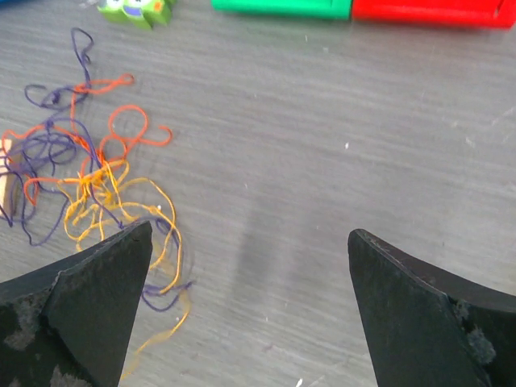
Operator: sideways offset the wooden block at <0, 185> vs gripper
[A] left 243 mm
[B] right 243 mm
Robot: A
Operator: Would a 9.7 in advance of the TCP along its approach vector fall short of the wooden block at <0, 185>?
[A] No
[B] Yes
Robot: A
